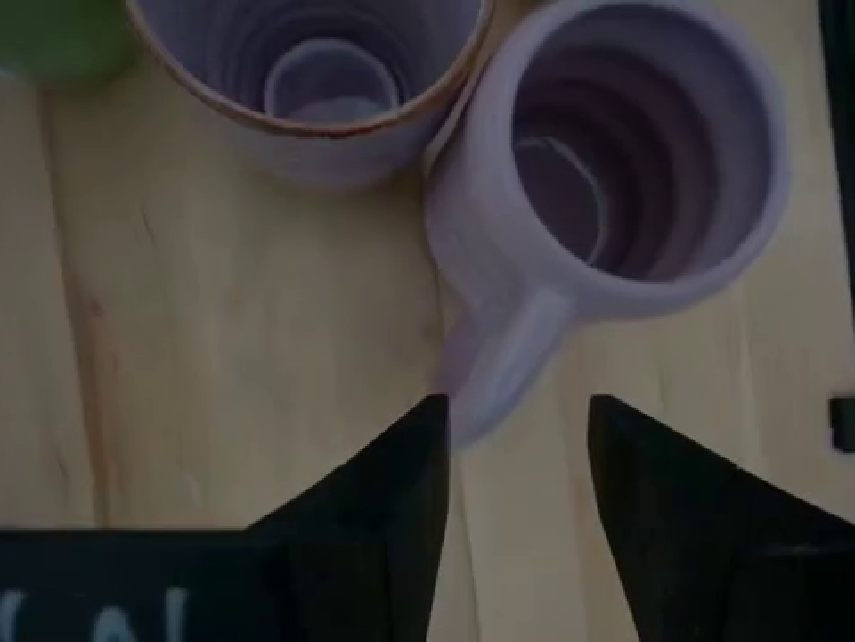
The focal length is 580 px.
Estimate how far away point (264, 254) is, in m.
0.221
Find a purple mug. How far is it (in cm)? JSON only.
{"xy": [588, 90], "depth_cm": 17.4}
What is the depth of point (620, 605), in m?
0.246
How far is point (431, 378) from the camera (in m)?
0.232
